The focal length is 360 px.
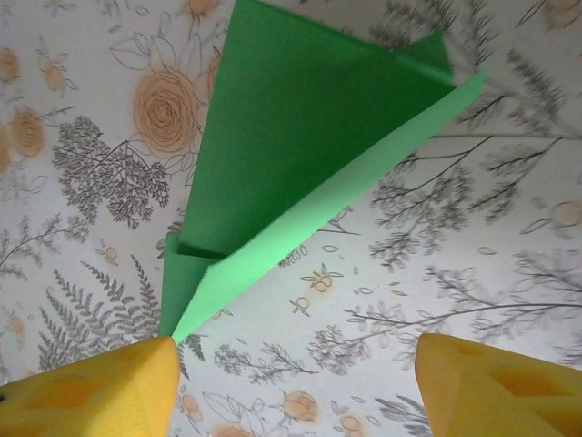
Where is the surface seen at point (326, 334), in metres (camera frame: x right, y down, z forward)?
(0.016, 0.054, 0.166)

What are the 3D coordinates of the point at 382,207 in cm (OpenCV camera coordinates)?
(3.6, -0.4, 14.4)

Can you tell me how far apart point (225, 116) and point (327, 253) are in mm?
76

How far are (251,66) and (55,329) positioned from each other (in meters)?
0.225

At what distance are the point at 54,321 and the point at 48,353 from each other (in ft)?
0.100

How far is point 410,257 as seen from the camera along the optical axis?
14.4 cm

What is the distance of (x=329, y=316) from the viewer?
0.535 ft

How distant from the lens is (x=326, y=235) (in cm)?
15.5

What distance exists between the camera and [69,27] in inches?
7.24

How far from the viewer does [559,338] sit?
0.425 feet

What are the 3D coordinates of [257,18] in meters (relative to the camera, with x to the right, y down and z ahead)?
(-0.015, -0.082, 0.145)

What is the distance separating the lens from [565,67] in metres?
0.113

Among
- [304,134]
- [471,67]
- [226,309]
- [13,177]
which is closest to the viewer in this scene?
[471,67]

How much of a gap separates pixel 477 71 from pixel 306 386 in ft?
0.512

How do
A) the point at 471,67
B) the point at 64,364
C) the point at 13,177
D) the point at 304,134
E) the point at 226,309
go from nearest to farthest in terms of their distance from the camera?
the point at 471,67 < the point at 304,134 < the point at 226,309 < the point at 13,177 < the point at 64,364

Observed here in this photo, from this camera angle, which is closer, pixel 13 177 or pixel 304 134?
pixel 304 134

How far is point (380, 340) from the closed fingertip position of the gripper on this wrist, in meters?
0.075

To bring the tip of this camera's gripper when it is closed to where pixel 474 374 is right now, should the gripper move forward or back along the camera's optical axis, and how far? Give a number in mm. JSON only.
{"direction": "back", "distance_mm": 25}

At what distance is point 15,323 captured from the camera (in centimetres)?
26.2

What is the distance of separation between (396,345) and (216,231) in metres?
0.097

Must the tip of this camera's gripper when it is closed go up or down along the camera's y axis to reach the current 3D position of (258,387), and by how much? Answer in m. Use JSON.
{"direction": "down", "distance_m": 0.054}

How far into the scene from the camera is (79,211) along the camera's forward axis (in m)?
0.210

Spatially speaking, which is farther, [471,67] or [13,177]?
[13,177]

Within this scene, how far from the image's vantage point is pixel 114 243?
8.08 inches

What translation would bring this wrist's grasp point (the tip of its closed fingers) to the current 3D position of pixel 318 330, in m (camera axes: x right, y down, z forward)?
(0.011, 0.017, 0.074)

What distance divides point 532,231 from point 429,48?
0.246 ft

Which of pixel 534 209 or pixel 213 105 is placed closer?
pixel 534 209
